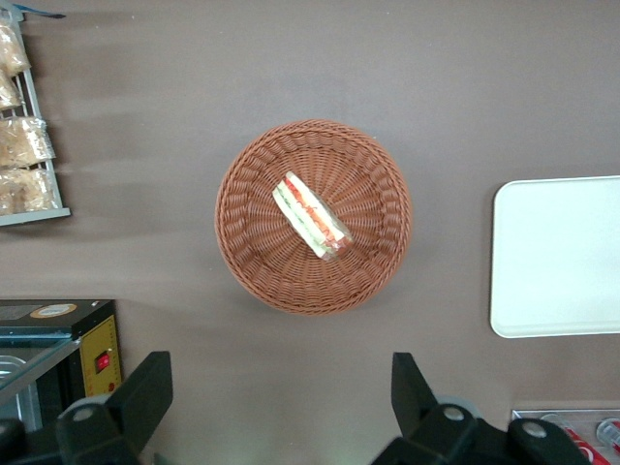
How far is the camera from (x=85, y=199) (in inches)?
24.23

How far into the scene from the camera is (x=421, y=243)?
620 millimetres

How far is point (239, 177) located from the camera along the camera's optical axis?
0.562 meters

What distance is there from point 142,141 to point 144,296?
0.260 metres

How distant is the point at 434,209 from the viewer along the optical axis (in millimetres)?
610

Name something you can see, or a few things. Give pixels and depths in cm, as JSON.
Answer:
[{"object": "sandwich", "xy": [312, 215], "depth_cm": 51.2}, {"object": "cream tray", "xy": [556, 256], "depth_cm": 61.7}, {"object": "wicker basket", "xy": [241, 256], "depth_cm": 59.1}]

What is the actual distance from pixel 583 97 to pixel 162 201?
2.243ft

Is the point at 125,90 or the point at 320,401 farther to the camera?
the point at 320,401

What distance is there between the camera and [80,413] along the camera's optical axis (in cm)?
10.3

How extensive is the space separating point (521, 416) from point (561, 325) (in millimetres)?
181

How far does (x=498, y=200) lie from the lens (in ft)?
1.976

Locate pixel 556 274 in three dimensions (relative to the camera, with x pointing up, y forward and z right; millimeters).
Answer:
(-62, 623, 407)

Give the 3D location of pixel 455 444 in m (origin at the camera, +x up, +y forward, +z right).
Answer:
(-0.050, 0.091, 0.035)

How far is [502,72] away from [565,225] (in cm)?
26.5

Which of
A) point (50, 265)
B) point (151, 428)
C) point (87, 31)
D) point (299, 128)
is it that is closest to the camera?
point (151, 428)

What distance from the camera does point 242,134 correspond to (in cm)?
59.4

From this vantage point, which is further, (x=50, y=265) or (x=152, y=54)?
(x=50, y=265)

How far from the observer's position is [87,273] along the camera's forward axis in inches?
25.12
